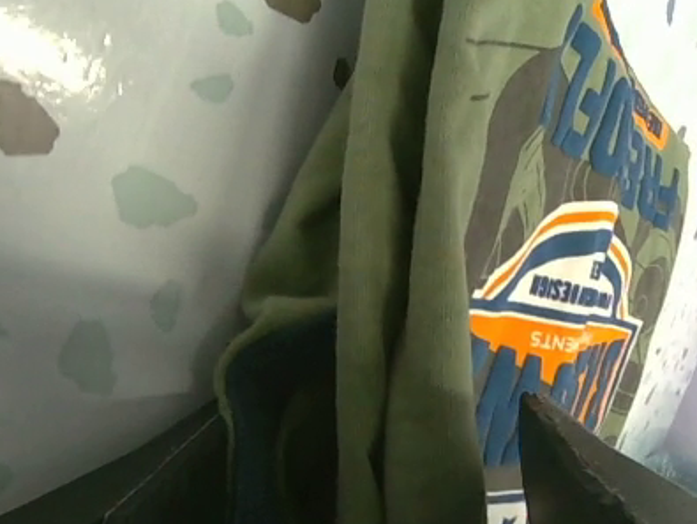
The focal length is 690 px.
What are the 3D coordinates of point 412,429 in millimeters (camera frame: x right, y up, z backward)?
(12, -30, -123)

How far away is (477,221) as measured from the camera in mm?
147

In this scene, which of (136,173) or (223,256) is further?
(223,256)

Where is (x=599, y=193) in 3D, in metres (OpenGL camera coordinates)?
(0.074, 0.020, -0.197)

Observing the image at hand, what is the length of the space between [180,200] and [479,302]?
0.07m

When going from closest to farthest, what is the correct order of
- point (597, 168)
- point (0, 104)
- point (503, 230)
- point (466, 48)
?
point (0, 104)
point (466, 48)
point (503, 230)
point (597, 168)

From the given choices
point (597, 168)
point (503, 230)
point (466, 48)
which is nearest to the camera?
point (466, 48)

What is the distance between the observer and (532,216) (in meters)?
0.17

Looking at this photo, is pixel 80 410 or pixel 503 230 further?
pixel 503 230

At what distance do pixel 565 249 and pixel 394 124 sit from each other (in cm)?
9.0

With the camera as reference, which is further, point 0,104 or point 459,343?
point 459,343

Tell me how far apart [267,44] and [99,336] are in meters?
0.06

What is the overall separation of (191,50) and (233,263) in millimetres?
41

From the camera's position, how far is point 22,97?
0.325 feet

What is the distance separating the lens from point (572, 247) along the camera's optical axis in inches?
7.55

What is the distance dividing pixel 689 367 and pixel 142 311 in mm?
631

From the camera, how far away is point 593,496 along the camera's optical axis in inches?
3.35

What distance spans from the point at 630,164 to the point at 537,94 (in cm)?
8.6

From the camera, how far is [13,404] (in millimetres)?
113

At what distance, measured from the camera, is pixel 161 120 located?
0.12 m

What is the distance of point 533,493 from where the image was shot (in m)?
0.12

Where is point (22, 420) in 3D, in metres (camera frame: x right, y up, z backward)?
(-0.052, -0.026, -0.115)

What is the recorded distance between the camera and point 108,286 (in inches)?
4.68
